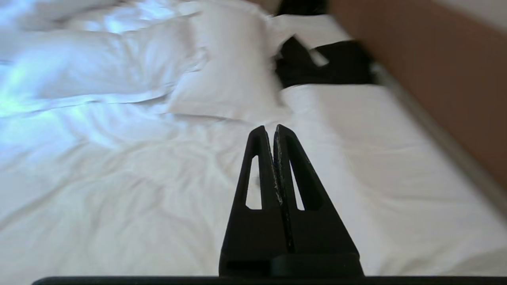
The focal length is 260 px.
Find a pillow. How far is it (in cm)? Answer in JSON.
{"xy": [80, 66], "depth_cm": 96.3}
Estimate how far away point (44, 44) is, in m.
0.983
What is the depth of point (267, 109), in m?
1.011
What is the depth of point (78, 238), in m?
0.614
